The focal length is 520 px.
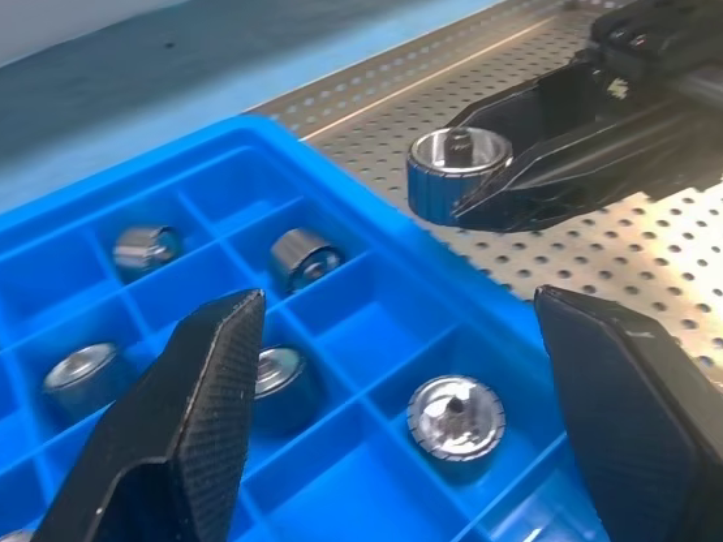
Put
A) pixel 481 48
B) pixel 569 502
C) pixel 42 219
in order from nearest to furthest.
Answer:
1. pixel 569 502
2. pixel 42 219
3. pixel 481 48

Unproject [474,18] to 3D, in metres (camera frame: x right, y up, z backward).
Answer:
(0.099, 0.221, -0.439)

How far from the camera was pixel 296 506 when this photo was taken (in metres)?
0.19

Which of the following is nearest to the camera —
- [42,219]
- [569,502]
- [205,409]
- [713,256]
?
[205,409]

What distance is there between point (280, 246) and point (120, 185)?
9.3 centimetres

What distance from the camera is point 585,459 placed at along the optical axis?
3.42 inches

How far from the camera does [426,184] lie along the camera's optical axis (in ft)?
0.55

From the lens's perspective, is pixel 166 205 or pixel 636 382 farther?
pixel 166 205

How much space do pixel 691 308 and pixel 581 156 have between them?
15.0 centimetres

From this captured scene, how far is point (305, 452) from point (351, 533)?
0.106ft

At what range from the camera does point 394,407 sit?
0.659 ft

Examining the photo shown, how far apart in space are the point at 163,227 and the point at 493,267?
0.581 feet

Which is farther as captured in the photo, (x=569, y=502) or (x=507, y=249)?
(x=507, y=249)

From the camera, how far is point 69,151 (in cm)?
38.6

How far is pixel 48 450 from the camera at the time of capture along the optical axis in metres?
0.18

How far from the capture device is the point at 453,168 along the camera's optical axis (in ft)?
0.54

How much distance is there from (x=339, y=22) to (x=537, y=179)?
1.443 ft

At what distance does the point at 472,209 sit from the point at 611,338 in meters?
0.09

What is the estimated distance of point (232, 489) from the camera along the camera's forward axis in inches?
3.07

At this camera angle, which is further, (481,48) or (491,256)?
(481,48)

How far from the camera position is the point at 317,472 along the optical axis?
0.19 m

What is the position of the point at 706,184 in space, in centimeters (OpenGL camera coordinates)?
(11.3, 2.9, -16.8)

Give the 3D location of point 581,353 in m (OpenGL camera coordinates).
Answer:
(0.037, -0.014, -0.087)
